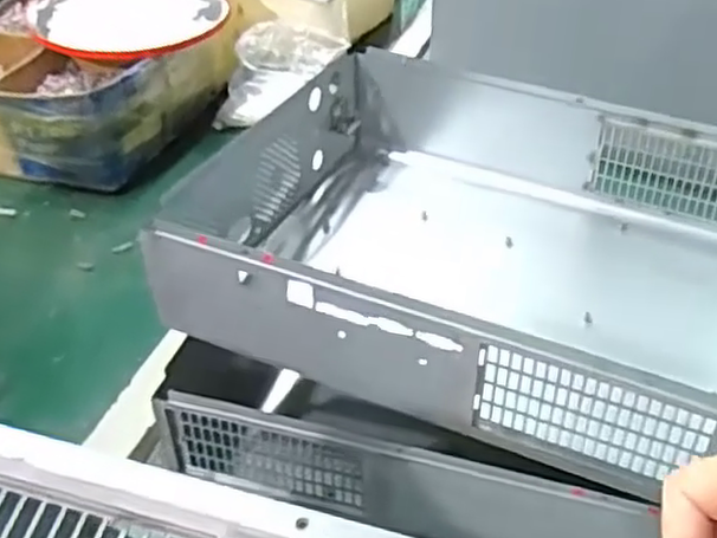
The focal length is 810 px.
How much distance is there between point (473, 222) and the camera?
29.12 inches

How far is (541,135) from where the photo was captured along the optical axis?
0.75m

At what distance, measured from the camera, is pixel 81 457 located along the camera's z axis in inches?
12.55

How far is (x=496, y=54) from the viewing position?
118.4 cm

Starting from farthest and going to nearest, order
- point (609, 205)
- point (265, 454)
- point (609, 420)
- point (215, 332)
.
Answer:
1. point (609, 205)
2. point (265, 454)
3. point (215, 332)
4. point (609, 420)

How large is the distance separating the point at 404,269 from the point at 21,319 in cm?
38.8

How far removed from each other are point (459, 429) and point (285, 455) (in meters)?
0.18

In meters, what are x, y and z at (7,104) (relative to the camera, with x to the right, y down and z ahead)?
(-0.370, -0.175, 0.908)

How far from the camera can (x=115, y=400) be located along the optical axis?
74.0 cm

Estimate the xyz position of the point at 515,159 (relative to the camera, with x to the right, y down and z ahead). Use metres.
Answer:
(0.152, -0.107, 0.776)

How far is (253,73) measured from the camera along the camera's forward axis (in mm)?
1103

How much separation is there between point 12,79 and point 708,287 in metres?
0.78

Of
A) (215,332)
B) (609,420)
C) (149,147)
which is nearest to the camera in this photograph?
(609,420)

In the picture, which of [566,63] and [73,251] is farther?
[566,63]

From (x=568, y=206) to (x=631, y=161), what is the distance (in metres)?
0.07

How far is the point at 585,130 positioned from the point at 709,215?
138 millimetres

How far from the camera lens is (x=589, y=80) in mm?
1178

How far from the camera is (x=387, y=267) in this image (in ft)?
2.29

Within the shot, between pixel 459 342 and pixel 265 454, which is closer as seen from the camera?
pixel 459 342

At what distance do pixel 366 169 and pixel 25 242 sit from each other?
0.38 metres

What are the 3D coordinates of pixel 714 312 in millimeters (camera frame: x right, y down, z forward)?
(303, 37, 664)

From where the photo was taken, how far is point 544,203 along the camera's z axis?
29.63 inches

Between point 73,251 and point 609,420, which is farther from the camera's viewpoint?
point 73,251
